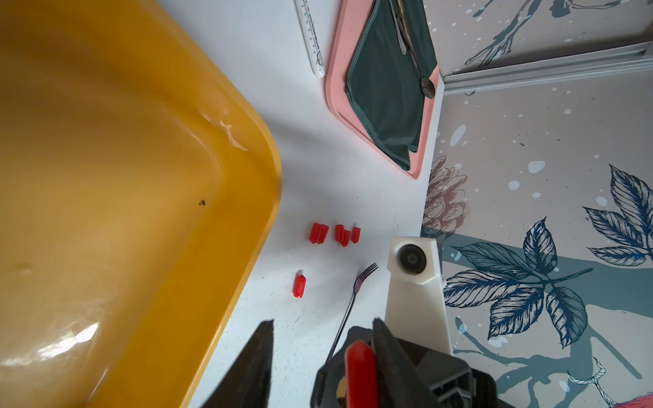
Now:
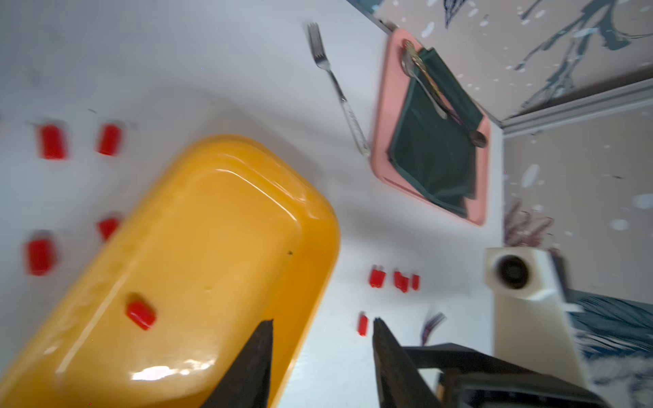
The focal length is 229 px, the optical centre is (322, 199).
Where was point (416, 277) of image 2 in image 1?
[356, 230]
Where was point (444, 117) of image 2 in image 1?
[403, 52]
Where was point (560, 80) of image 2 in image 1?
[504, 41]
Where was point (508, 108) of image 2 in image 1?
[453, 63]
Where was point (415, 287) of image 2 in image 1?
[355, 240]
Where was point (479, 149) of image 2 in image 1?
[427, 99]
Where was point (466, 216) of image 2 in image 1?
[407, 168]
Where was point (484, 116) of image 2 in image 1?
[436, 64]
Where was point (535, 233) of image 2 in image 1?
[451, 189]
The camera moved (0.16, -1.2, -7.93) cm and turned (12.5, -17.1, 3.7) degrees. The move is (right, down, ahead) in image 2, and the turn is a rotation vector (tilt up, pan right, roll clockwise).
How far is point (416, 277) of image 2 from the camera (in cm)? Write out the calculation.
Match in image 1: (356, 230)
Lens distortion: small
Corrected for the turn = (356, 230) rotated by (-12.5, 17.1, -3.7) degrees = (440, 285)
Disparity in x = 440 - 416 = 24 px
Pixels from centre = 440 - 322 = 118 px
Depth = (focal length * move right - pixels from centre * move ahead) / disparity = (229 * 0.16 - 118 * (-7.93)) / 24 = (36.64 - (-935.74)) / 24 = 972.38 / 24 = 40.5 cm
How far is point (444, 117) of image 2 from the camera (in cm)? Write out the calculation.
Match in image 1: (403, 52)
Lens distortion: small, but non-square pixels can throw off triangulation
Depth ~ 47.3 cm
